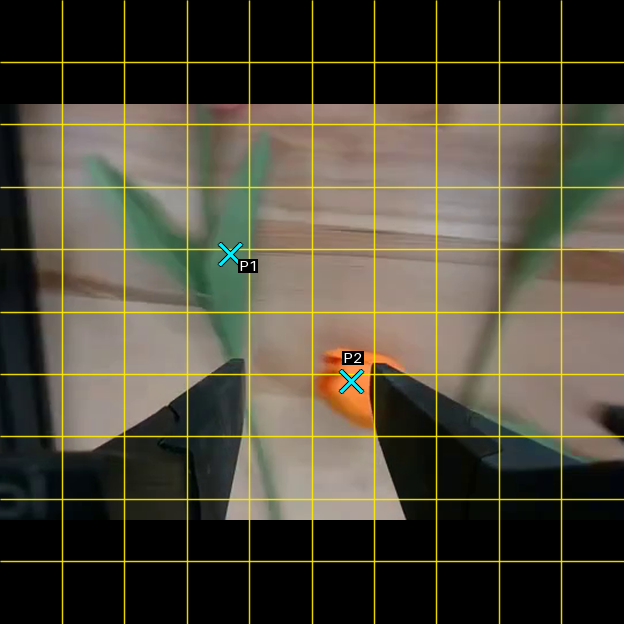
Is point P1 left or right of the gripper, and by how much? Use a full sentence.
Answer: The horizontal offset in the image from the tool tip to point P1 is 0.033 m left.
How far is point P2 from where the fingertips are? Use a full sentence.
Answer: Point P2 is located 0.074 m from the end effector's fingertips.
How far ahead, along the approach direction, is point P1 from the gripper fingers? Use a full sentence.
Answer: In the pointing direction, the distance still to close between the jaws and point P1 is 0.076 m.
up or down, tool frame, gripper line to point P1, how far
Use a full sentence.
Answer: On the wrist cam picture, point P1 is away from where the fingers aim, vertically, by 0.022 m up.
